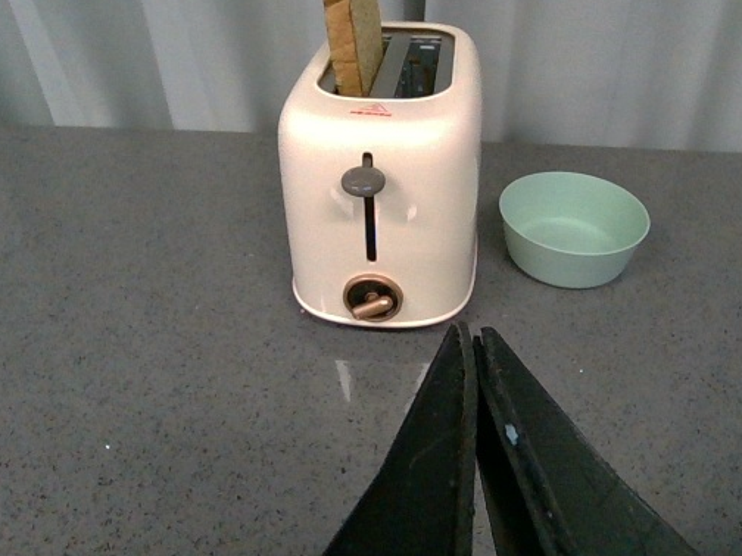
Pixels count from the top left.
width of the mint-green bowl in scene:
11.4 cm
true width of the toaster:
12.1 cm
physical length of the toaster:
18.4 cm
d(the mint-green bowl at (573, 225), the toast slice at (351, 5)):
28.3 cm
